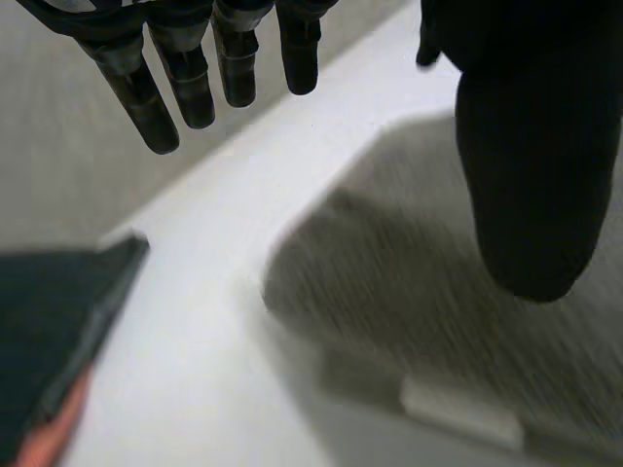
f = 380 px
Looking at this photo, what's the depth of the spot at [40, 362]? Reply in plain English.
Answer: From where the picture was taken, the spot at [40, 362] is about 29 centimeters away.
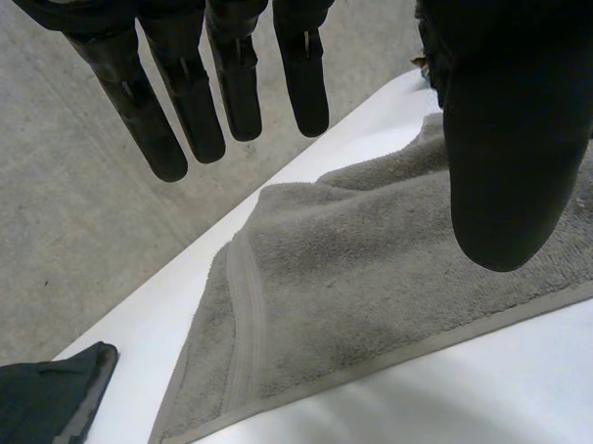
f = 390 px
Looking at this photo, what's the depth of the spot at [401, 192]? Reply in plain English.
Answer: From where the picture was taken, the spot at [401, 192] is about 32 centimeters away.
